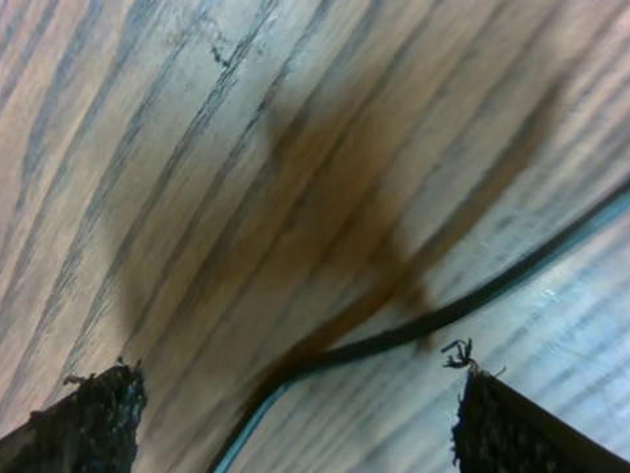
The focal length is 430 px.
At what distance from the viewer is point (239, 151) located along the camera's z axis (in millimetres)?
99

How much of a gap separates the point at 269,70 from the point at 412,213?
0.152 feet

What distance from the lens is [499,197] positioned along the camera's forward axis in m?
0.100

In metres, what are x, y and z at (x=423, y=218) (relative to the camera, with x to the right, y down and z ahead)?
(0.026, -0.004, 0.102)

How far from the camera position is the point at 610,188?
0.321 feet

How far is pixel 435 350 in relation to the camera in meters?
0.111

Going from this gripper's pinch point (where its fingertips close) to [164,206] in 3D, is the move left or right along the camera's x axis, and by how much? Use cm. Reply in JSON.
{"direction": "left", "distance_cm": 3.5}

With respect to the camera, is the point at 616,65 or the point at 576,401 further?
the point at 576,401

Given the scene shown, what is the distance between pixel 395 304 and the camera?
0.108 meters

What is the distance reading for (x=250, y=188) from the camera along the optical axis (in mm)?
101

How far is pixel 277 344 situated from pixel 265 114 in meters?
0.058

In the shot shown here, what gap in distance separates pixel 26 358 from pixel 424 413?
0.111 meters

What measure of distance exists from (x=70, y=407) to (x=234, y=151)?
0.061m

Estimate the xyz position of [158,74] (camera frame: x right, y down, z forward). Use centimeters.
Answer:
(-3.6, -3.7, 9.5)

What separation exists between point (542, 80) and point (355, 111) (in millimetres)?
41

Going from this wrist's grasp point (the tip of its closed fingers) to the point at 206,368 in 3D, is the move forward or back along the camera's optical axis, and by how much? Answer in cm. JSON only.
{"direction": "forward", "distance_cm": 2.0}

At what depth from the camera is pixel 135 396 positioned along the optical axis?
9.0cm

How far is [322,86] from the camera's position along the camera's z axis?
0.094 m

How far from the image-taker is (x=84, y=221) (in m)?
0.105

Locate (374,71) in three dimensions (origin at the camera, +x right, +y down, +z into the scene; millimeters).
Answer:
(13, -36, 93)

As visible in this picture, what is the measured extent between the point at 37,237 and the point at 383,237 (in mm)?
88

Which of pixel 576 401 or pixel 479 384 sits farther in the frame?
pixel 576 401

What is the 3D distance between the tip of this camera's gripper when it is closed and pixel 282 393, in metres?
0.024

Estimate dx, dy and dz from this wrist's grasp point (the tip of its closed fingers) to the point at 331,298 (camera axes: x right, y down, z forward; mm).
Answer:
(6, -19, 13)
